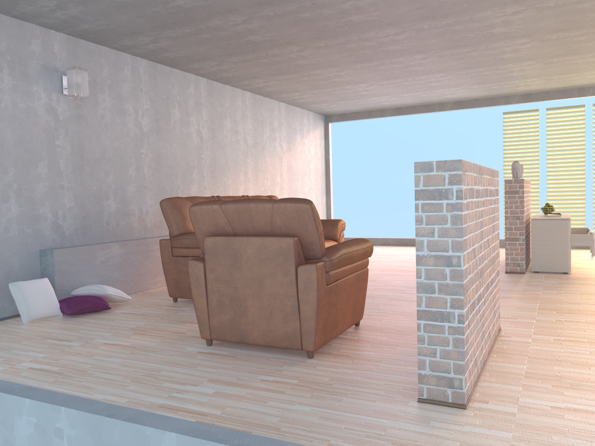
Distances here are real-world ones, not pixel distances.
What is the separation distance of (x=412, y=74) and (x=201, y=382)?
17.2ft

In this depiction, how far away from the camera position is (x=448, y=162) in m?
2.16

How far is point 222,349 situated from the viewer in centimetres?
317

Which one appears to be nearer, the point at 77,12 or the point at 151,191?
the point at 77,12

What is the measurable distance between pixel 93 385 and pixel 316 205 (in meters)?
7.15

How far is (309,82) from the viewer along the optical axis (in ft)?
22.9

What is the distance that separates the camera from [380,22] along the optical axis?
15.2ft

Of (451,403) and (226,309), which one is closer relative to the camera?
(451,403)

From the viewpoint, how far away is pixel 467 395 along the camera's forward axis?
2238 mm

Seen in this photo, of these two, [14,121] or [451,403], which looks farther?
[14,121]

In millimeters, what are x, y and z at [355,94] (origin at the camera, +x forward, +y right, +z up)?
(7898, 895, 1964)

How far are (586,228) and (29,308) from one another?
6.28 m

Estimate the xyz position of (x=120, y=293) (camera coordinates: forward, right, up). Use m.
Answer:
(4.57, -1.57, -0.63)

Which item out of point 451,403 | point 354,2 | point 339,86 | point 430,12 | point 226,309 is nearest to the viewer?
point 451,403

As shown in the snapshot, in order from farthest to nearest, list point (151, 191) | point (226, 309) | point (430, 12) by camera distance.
point (151, 191), point (430, 12), point (226, 309)

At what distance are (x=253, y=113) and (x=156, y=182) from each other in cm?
236

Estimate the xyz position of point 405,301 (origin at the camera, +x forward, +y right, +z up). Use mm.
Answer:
(4427, 931, -676)

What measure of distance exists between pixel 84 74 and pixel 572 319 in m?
4.50

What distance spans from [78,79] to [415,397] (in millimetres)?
3966

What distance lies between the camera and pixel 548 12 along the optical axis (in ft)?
14.7

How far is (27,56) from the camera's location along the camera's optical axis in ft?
14.3

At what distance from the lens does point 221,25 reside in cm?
458

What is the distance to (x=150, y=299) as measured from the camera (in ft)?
15.9
